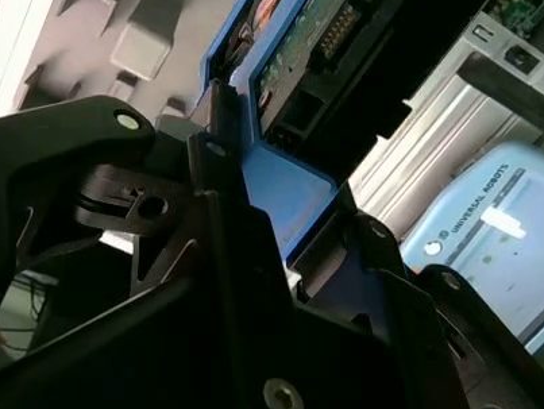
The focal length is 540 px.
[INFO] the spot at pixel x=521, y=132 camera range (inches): 20
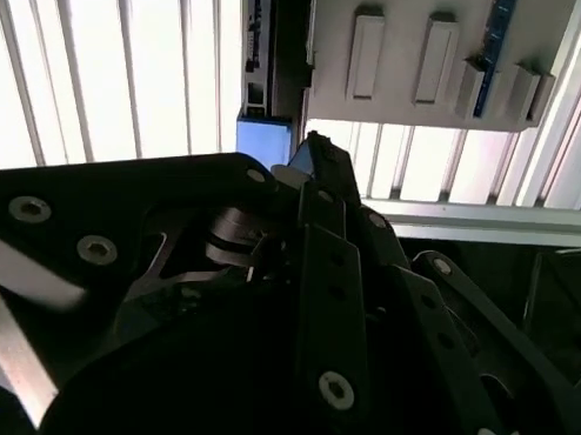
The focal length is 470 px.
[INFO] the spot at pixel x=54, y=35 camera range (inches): 12
